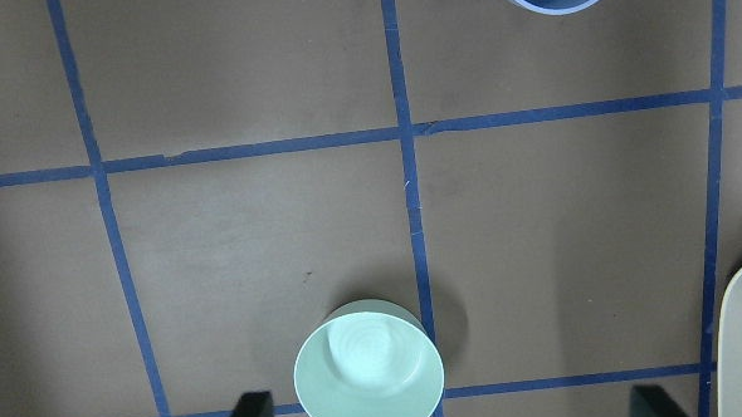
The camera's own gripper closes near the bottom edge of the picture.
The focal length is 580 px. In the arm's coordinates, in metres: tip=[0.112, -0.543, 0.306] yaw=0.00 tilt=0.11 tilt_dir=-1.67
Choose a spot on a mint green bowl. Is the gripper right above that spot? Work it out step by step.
Mint green bowl: at (370, 369)
Where the gripper would land: (425, 178)
Offset right in the picture ≈ -0.049 m
Offset up in the picture ≈ -0.171 m
Picture right, in the arm's axes = (cos(yaw), sin(yaw)) = (cos(0.00), sin(0.00)) = (1.000, 0.000)
Picture up, in the arm's axes = (-sin(yaw), cos(yaw)) = (0.000, 1.000)
Move = offset right × picture right + offset up × picture up = -0.049 × (1.000, 0.000) + (-0.171) × (0.000, 1.000) = (-0.049, -0.171) m
Target = tip + move = (0.112, -0.543) + (-0.049, -0.171) = (0.063, -0.714) m
Distance to move = √((-0.049)² + (-0.171)²) = 0.178 m
Lined up (within 0.02 m)? 0.178 ≥ 0.02, so no
